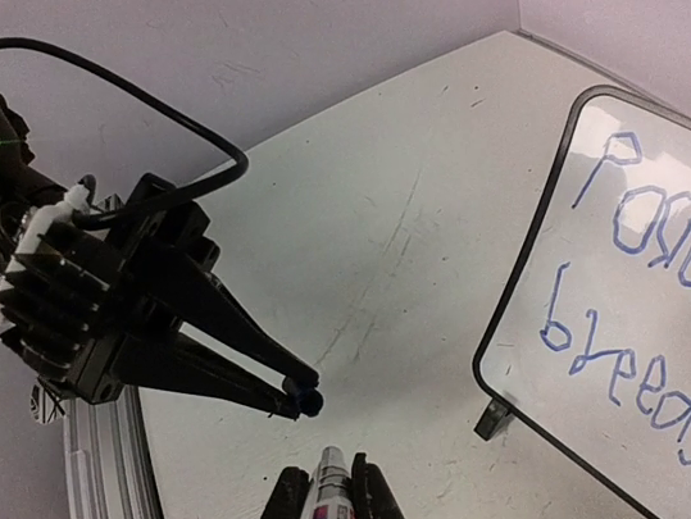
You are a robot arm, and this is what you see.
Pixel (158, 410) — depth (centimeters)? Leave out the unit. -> 38.7
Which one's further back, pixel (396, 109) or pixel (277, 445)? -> pixel (396, 109)
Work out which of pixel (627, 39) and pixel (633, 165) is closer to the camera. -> pixel (633, 165)
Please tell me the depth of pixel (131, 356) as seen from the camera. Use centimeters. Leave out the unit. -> 15.3
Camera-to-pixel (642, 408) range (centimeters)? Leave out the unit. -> 20.5
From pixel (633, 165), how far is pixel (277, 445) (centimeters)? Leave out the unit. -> 32.0
